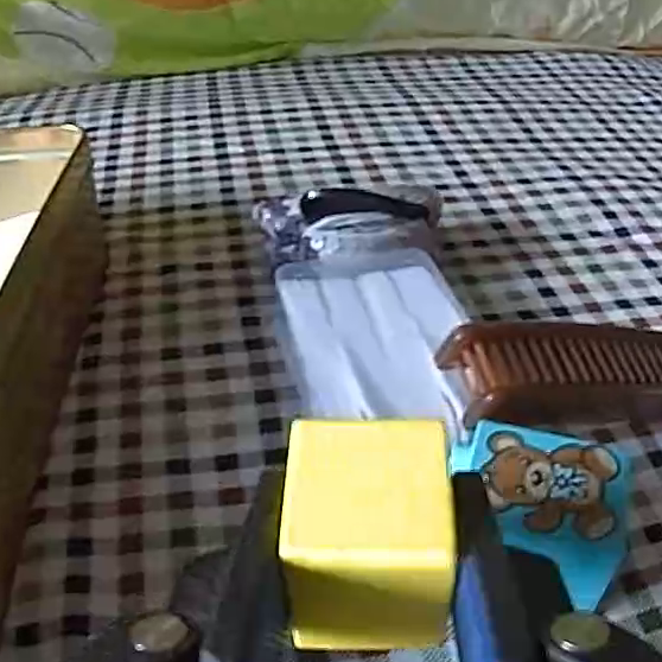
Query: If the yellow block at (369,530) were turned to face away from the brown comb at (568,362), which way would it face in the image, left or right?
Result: Left
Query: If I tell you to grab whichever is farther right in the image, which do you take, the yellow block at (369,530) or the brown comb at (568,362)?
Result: The brown comb
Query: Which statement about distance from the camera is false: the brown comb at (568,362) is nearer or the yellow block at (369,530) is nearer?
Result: The brown comb is nearer
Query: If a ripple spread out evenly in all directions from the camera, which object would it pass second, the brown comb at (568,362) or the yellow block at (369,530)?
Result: The brown comb
